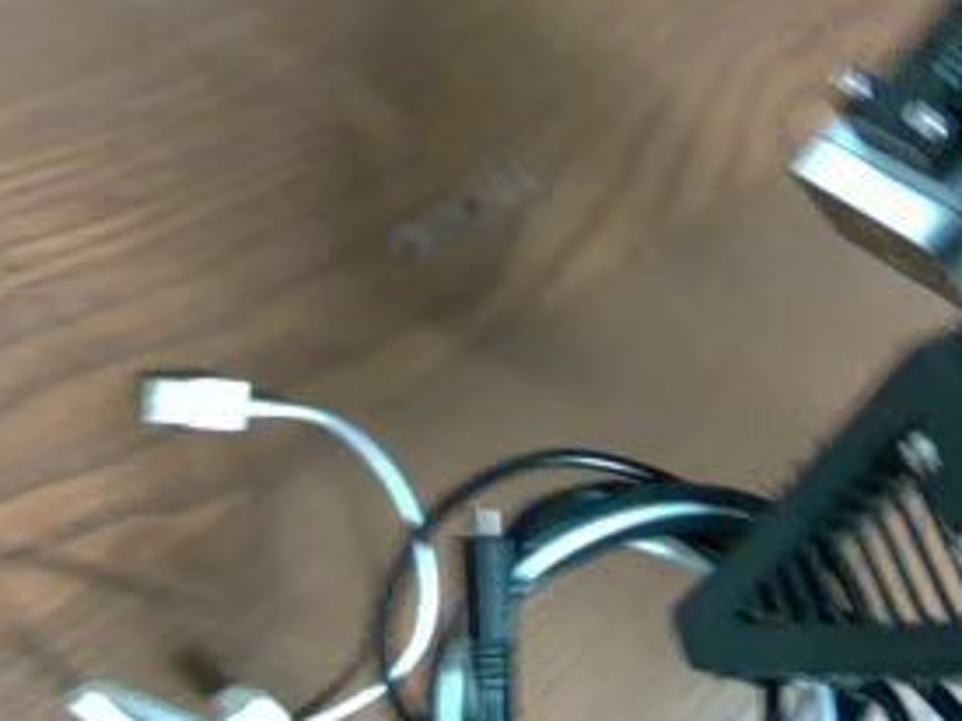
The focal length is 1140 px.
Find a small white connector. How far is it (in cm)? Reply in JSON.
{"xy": [201, 404], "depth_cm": 31.9}
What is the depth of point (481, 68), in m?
0.434
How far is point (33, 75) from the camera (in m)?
0.324
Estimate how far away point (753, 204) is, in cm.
51.3
